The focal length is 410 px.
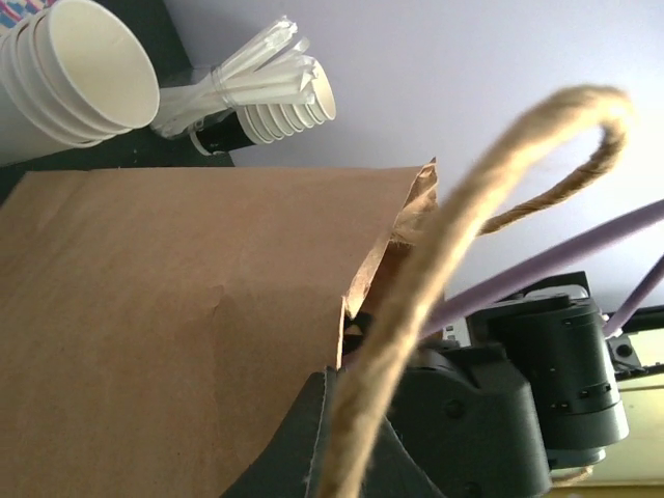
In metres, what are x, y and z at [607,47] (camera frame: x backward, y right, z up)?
(-0.580, 0.395, 0.295)

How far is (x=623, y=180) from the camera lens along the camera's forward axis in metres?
0.649

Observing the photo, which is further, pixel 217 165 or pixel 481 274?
pixel 481 274

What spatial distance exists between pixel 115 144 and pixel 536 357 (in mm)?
488

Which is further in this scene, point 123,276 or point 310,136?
point 310,136

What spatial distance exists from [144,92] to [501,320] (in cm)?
30.0

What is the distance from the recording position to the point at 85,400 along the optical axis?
138 millimetres

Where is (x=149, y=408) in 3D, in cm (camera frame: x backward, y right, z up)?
(-12.6, -5.8, -4.9)

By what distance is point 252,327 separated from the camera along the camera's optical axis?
11.9 centimetres

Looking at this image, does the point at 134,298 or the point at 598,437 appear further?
the point at 598,437

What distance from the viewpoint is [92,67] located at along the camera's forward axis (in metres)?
0.292

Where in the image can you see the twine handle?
(457, 208)

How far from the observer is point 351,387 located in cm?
8.1

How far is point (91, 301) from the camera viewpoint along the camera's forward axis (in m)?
0.156

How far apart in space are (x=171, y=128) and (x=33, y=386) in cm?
46.8

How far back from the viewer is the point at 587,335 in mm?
197

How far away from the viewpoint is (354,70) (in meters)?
0.665

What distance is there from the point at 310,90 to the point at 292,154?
23.1cm
